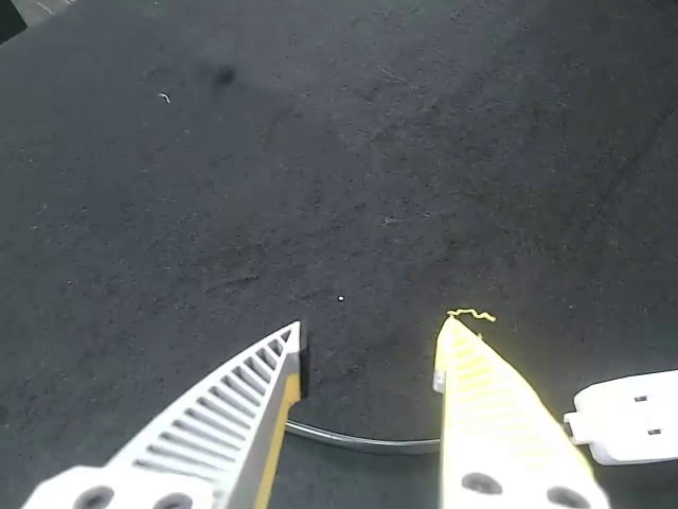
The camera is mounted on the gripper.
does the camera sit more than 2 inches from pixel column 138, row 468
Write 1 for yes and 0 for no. 1
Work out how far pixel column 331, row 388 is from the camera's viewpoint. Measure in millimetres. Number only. 209
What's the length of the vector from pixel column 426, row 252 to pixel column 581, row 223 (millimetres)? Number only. 78
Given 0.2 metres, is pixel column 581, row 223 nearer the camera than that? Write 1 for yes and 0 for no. 0
